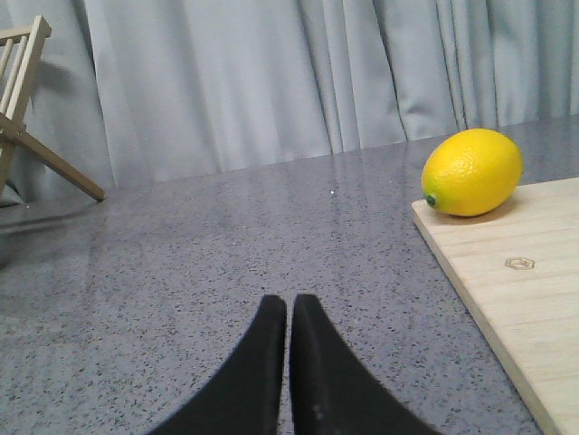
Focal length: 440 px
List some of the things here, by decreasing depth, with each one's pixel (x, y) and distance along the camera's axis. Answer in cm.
1. white curtain: [130, 92], 69.7 cm
2. yellow lemon: [472, 172], 33.4 cm
3. wooden cutting board: [515, 265], 28.4 cm

